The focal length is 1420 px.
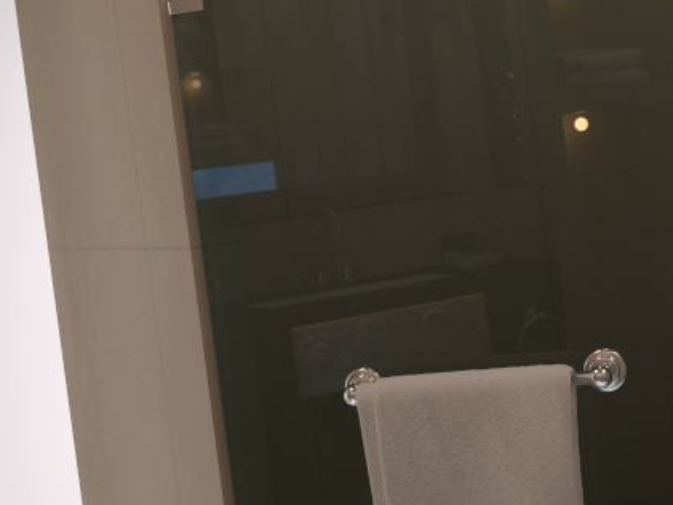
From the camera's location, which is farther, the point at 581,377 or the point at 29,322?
the point at 29,322

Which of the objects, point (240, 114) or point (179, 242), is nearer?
point (179, 242)

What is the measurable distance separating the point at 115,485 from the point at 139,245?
1.81 feet

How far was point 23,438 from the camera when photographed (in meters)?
4.83

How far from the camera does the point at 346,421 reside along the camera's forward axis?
209 inches

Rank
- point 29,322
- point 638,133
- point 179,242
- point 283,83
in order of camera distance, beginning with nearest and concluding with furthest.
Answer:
point 179,242 < point 29,322 < point 638,133 < point 283,83

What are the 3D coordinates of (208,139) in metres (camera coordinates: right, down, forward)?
(-0.47, -0.42, 5.23)

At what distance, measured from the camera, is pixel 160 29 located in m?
2.14

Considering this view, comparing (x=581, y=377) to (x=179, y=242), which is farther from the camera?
(x=179, y=242)

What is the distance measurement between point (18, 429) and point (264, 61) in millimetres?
1718

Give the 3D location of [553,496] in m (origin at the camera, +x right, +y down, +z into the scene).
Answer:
(0.29, 0.33, 1.91)

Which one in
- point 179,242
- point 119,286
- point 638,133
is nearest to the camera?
point 179,242

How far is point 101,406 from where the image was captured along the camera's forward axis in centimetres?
269

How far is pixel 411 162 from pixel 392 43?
0.47 m

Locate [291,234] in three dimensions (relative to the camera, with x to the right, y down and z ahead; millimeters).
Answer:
(-171, -72, 5462)

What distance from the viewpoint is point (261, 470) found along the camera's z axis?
5009 mm

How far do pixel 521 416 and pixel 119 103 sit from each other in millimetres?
886

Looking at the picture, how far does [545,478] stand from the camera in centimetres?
191

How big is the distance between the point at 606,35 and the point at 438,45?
2.09 feet

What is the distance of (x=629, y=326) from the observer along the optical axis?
16.7ft

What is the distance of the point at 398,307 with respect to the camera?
17.5 feet

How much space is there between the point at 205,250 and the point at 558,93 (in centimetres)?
144

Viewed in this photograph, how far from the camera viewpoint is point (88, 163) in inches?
101
